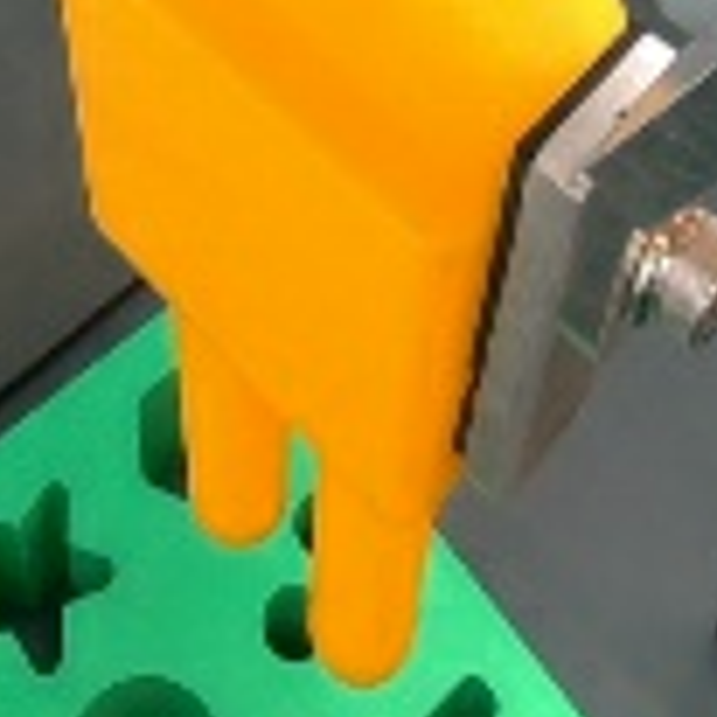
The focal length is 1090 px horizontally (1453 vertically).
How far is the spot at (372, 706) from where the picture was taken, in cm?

That's 35.0 cm.

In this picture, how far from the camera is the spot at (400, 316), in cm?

About 11.9 cm.

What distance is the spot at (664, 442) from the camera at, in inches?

Roughly 18.7 in.

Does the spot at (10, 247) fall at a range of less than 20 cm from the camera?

nope

